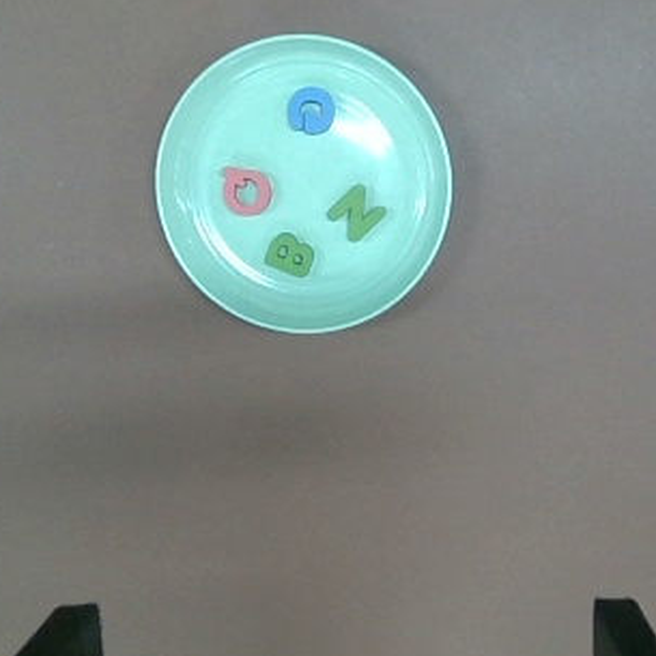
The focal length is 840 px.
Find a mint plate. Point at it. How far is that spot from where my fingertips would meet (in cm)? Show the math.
Where the fingertips would meet: pixel (348, 616), depth ≈ 16.4 cm
Mint plate: pixel (405, 149), depth ≈ 57.0 cm
Ahead = object depth − fingertip depth = 57.0 − 16.4 = 40.6 cm
Right of the fingertips ≈ 1.3 cm
Down from the fingertips ≈ -17.2 cm
Distance = √(ahead² + right² + down²) = √(40.6² + 1.3² + (-17.2)²) = 44.1 cm
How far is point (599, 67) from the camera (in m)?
0.566
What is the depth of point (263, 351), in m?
0.601
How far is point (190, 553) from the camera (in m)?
0.626
